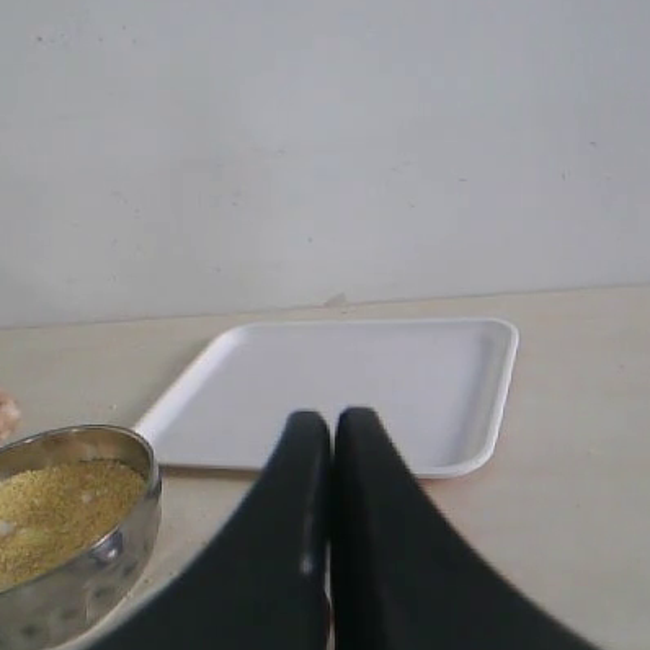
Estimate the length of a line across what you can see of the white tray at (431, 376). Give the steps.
Physical size ≈ 25.8 cm
Opposite edges: (162, 397), (505, 397)
Apparent size = 505 − 162 = 343 px
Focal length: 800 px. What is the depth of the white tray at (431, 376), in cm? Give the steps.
Depth = focal length × physical size / apparent size = 800 × 25.8 / 343 = 60.2 cm
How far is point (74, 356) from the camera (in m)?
0.741
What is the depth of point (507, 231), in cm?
67.2
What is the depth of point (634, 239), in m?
0.651
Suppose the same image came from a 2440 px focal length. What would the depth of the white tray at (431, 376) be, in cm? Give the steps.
Depth = focal length × physical size / apparent size = 2440 × 25.8 / 343 = 183.5 cm
